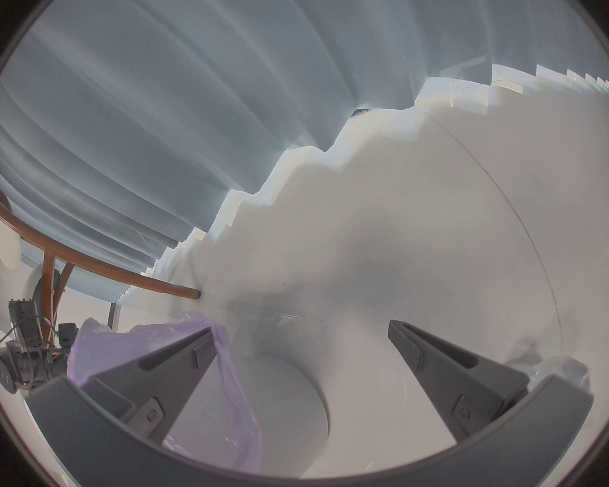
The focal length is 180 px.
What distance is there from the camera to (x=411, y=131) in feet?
0.85

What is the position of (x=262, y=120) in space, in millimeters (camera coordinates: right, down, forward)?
(-90, -257, 317)

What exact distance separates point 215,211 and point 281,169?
0.725 ft

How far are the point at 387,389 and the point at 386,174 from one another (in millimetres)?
300

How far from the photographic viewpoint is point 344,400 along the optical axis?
0.550ft

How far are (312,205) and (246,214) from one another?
19.7 centimetres

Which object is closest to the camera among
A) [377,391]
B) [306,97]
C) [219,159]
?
[377,391]

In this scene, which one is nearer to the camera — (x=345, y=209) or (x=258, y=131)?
(x=345, y=209)

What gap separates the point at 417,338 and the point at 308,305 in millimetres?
192

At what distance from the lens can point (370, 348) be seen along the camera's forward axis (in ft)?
0.60

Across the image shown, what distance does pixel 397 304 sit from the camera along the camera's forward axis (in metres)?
0.19

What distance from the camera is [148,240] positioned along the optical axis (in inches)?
21.38

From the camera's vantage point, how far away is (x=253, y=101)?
28.3 centimetres

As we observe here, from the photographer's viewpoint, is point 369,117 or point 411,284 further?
point 369,117

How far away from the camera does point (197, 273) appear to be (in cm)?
47.7

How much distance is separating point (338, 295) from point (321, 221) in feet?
0.42

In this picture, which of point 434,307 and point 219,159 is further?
point 219,159

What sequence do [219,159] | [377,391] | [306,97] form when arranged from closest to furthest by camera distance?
[377,391], [306,97], [219,159]

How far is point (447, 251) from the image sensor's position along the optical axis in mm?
173

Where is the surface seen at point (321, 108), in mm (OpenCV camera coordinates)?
(29, -235, 261)

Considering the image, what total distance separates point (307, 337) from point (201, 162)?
1.471 feet

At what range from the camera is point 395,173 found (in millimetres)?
251

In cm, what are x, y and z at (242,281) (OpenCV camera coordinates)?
(-12.6, 7.8, 34.6)
